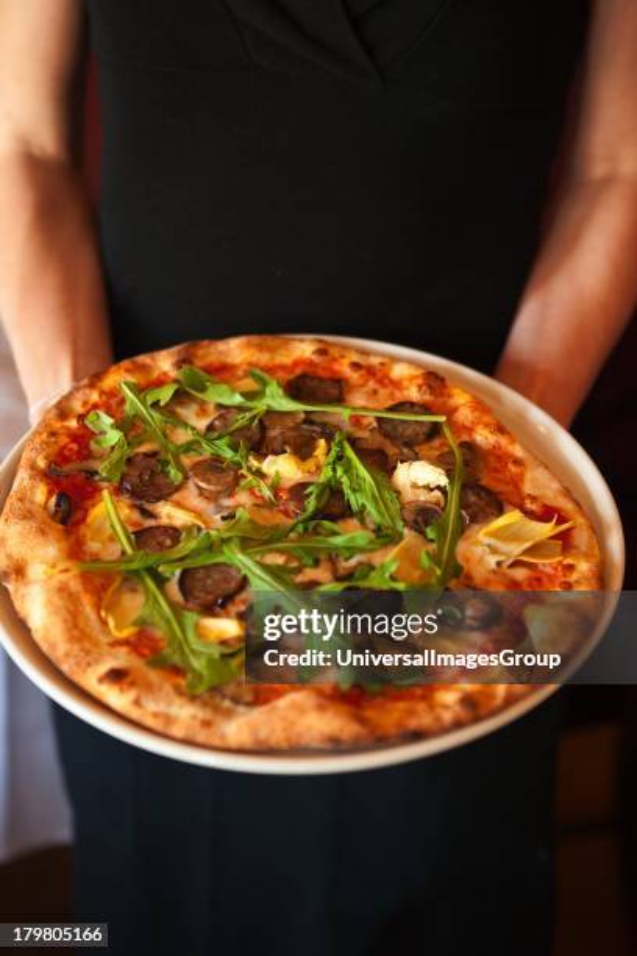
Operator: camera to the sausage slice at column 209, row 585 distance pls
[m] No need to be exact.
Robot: 0.75 m or so.
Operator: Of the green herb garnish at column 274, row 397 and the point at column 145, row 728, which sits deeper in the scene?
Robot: The green herb garnish at column 274, row 397, I'd say.
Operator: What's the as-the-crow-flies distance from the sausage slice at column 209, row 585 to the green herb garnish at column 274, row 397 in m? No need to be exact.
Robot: I get 0.13 m.
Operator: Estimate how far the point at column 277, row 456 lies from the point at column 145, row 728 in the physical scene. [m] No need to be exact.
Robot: ~0.17 m
